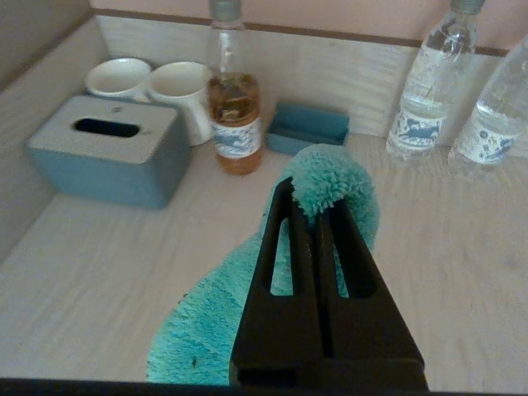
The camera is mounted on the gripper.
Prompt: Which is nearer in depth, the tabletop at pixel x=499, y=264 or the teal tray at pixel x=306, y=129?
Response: the tabletop

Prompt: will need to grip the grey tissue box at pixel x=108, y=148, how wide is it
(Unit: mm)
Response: 136 mm

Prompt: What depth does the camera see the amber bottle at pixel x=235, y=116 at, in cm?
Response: 43.0 cm

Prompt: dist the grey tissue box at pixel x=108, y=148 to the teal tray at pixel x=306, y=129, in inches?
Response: 10.6 in

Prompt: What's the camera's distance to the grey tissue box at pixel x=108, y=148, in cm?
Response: 41.5 cm

